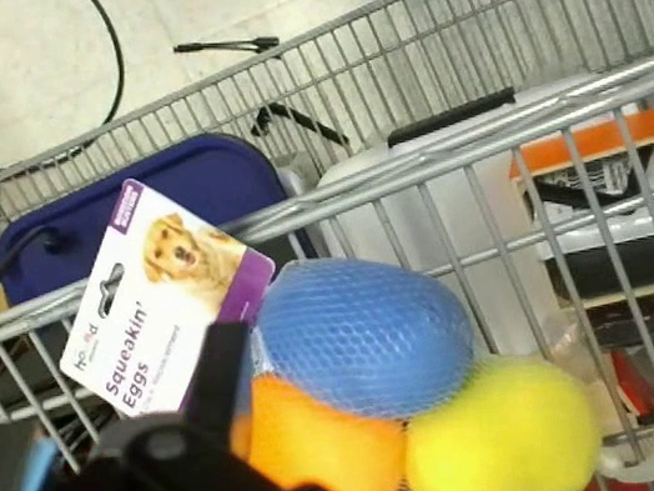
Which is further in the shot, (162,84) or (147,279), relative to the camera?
(162,84)

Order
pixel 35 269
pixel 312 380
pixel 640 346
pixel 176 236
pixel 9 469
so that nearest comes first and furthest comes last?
pixel 9 469
pixel 312 380
pixel 176 236
pixel 640 346
pixel 35 269

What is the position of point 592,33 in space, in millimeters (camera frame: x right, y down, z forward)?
(267, -214, 923)

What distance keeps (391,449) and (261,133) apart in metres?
0.762

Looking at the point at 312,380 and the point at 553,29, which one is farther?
the point at 553,29

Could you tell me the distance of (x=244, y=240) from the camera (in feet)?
1.261

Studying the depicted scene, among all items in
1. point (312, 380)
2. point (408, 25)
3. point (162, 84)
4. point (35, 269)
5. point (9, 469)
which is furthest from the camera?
point (162, 84)

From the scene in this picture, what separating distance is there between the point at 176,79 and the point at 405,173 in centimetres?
79.8

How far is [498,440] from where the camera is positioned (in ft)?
1.129

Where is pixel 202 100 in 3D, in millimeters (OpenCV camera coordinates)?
(-148, -173, 1095)

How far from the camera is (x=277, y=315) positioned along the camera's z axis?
0.350 metres

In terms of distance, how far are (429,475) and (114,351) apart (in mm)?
148

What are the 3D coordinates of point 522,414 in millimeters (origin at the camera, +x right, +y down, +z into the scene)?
(73, 63, 343)

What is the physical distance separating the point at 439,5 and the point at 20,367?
0.634 metres

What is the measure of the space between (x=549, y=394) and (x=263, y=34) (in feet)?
2.632

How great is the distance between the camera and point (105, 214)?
2.741 ft

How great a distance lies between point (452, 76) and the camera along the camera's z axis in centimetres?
98.0

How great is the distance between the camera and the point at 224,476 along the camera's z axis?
10.8 cm

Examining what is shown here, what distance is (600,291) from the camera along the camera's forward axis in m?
0.744

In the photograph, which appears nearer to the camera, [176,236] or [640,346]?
[176,236]

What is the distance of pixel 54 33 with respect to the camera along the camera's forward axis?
112.5 centimetres

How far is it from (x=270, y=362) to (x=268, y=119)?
2.452 ft

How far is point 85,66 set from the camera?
113.5 centimetres
